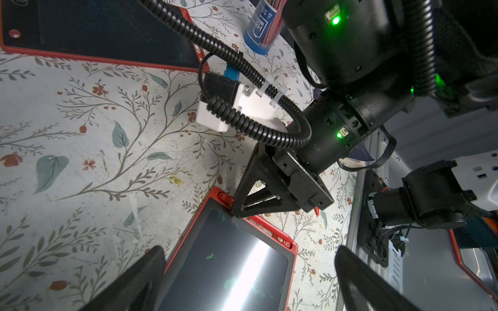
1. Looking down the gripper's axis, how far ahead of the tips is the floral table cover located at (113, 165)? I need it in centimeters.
In the pointing direction, the distance still to close between the jaws and the floral table cover located at (113, 165) is 9.3 cm.
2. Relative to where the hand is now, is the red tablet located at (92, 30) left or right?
For alignment with the red tablet located at (92, 30), the direction of travel is left.
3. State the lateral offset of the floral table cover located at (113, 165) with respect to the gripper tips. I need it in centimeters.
Taken left-right from the claw, the floral table cover located at (113, 165) is located 13.9 cm left.
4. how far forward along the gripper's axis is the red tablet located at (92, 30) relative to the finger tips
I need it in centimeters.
Looking down the gripper's axis, the fingertips are behind the red tablet located at (92, 30) by 20.2 cm.
